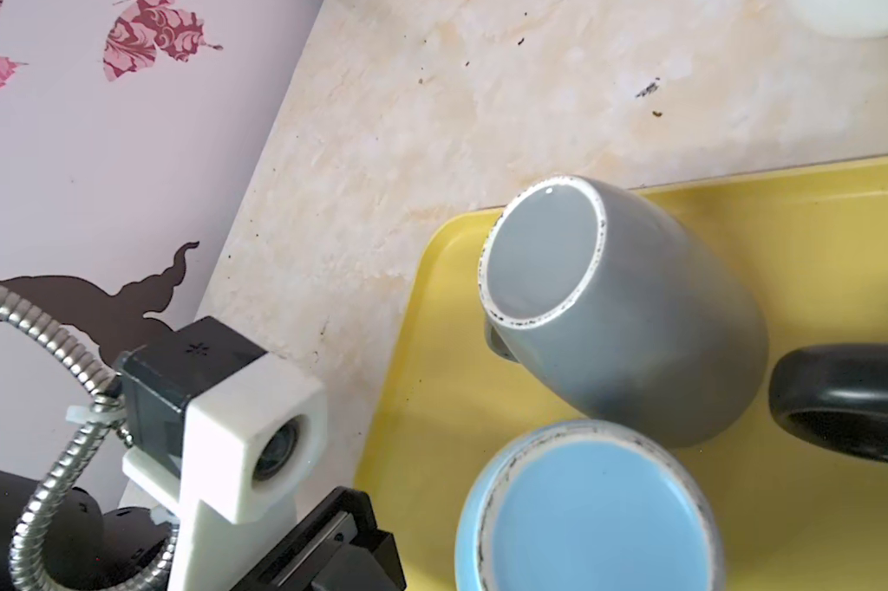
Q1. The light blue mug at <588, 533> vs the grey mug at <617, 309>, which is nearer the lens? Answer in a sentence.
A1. Checking the light blue mug at <588, 533> against the grey mug at <617, 309>, the one with less depth is the light blue mug.

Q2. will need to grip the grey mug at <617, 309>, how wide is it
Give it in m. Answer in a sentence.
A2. Side to side, the width of the grey mug at <617, 309> is about 0.067 m.

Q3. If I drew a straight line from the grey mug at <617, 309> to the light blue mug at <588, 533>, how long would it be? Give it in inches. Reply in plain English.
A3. Straight-line distance, the grey mug at <617, 309> to the light blue mug at <588, 533>: 2.4 in.

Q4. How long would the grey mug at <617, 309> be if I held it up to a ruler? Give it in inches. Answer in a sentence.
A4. The span of the grey mug at <617, 309> along its longest direction is 4.5 in.

